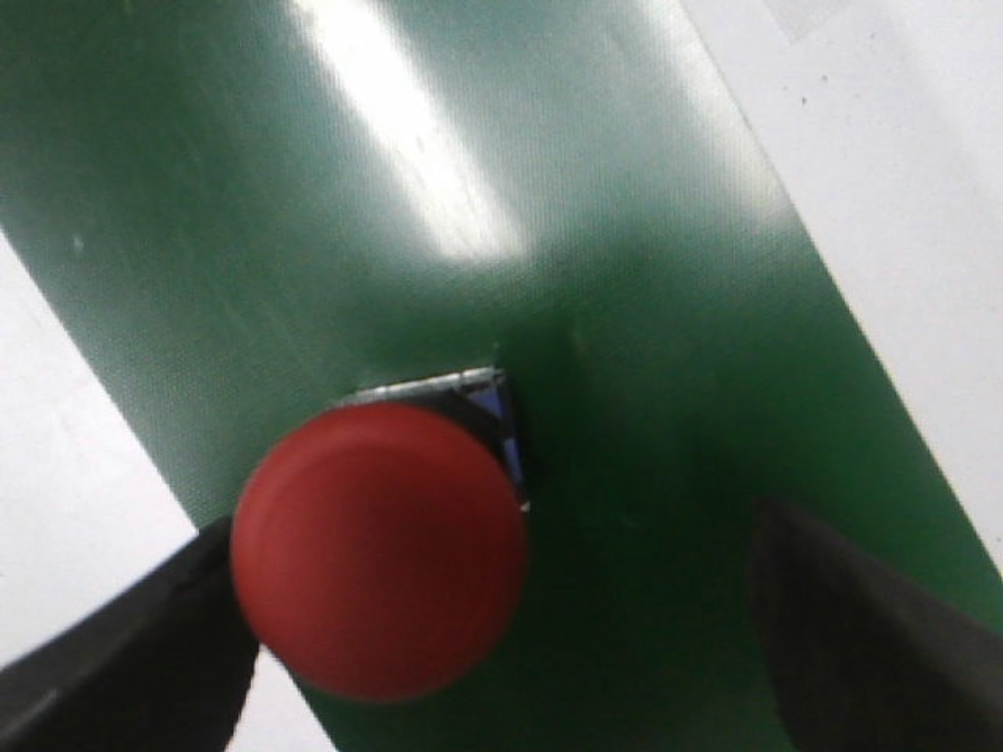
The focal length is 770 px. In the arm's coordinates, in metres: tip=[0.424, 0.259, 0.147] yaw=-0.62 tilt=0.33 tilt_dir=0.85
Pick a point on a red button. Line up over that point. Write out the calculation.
Red button: pixel (378, 555)
Spot straight below the gripper: (516, 569)
Offset right in the image ≈ -0.016 m
Offset up in the image ≈ 0.012 m
Image right, in the arm's axes = (cos(yaw), sin(yaw)) = (cos(-0.62), sin(-0.62)) = (0.814, -0.581)
Image up, in the arm's axes = (-sin(yaw), cos(yaw)) = (0.581, 0.814)
Move = offset right * image right + offset up * image up = -0.016 * (0.814, -0.581) + 0.012 * (0.581, 0.814) = (-0.006, 0.019) m
Target = tip + move = (0.424, 0.259) + (-0.006, 0.019) = (0.418, 0.278) m
Length of the move = sqrt((-0.006)^2 + 0.019^2) = 0.01992 m
Lined up before the move (within 0.02 m)? 0.01992 < 0.02, so yes
